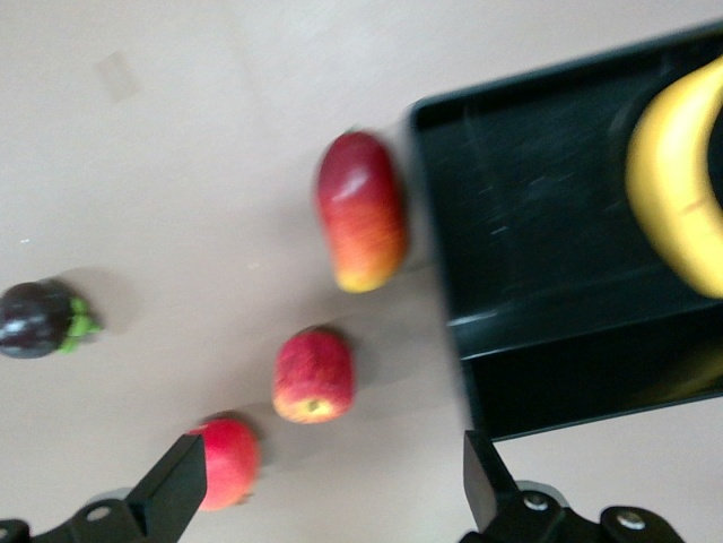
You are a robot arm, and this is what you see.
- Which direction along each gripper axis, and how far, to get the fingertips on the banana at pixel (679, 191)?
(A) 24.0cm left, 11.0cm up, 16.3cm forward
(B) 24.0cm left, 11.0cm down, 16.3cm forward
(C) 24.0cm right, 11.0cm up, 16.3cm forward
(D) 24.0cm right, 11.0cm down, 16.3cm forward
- (C) 24.0cm right, 11.0cm up, 16.3cm forward
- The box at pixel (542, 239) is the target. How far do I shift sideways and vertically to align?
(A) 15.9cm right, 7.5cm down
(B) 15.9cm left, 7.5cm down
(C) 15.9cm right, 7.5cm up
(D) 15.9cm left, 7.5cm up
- (C) 15.9cm right, 7.5cm up
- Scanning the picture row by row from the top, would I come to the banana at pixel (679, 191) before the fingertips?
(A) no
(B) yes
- (B) yes
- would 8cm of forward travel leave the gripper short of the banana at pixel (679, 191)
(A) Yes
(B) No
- (A) Yes
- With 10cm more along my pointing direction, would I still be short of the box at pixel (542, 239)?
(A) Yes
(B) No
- (A) Yes
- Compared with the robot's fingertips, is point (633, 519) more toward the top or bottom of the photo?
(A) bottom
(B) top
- (A) bottom
